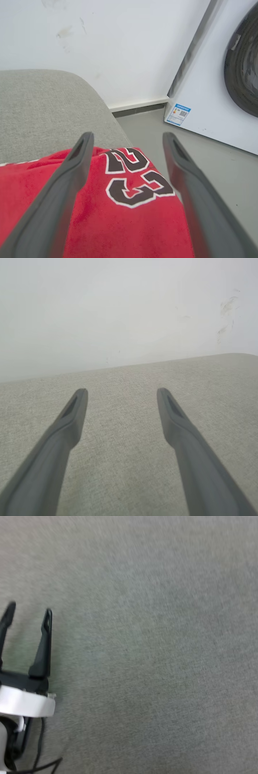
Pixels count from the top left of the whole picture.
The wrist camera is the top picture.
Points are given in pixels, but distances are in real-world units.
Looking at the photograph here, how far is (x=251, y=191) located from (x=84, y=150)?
2.981 ft

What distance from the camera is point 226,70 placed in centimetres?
63.0

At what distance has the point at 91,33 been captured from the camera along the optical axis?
1.637ft

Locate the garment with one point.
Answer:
(120,215)

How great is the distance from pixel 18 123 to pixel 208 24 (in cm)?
68.9

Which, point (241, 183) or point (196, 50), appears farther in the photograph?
point (241, 183)

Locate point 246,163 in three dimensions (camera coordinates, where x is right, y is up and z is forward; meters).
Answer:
(0.588, -0.171, 0.869)

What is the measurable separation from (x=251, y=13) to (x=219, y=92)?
29.1cm

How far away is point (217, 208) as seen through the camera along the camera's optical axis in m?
0.06

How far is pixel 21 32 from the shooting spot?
412 millimetres

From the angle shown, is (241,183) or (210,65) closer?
(210,65)

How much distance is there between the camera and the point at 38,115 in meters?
0.26

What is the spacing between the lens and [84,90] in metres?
0.35

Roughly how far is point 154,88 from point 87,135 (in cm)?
75.0

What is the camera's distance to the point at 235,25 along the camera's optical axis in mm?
544

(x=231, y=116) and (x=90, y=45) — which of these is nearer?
(x=90, y=45)

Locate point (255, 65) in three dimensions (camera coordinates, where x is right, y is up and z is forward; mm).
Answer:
(430, 216, 582)

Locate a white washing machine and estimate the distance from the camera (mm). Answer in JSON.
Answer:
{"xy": [219, 107], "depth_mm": 766}

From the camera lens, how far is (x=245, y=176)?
81.0 centimetres
